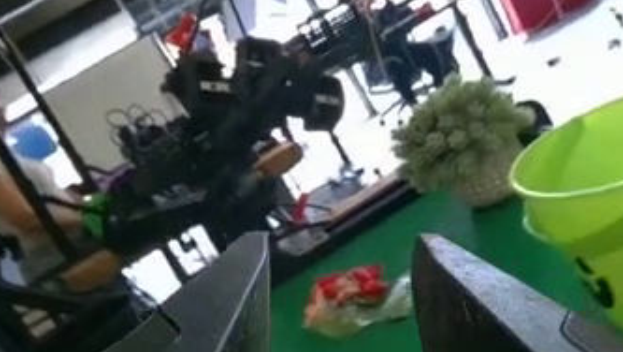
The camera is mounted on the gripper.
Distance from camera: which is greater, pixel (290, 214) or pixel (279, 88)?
Pixel (290, 214).
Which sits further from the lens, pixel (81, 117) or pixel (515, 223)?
Pixel (81, 117).
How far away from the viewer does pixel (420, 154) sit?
About 65.3 centimetres.
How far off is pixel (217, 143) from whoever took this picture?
About 72.2 centimetres.
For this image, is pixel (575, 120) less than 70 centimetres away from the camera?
Yes.
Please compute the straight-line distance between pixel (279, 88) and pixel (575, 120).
About 30.4 centimetres.
